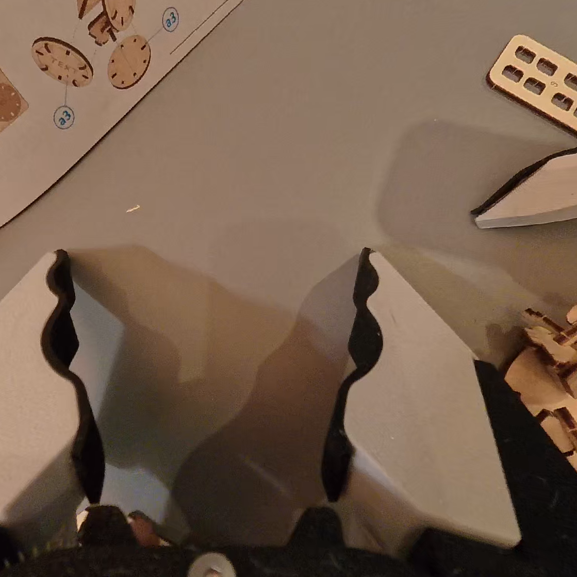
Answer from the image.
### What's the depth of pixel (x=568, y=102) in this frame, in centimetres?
It's 18.0 cm away.

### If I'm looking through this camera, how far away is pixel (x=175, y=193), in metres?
About 0.149 m.

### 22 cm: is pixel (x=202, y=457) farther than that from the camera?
no

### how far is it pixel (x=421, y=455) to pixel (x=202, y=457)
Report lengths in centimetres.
Straight line: 8.2 cm.

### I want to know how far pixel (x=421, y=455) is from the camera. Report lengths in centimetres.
It's roughly 7.4 cm from the lens.

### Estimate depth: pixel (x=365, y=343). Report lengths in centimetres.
Roughly 11.1 cm.

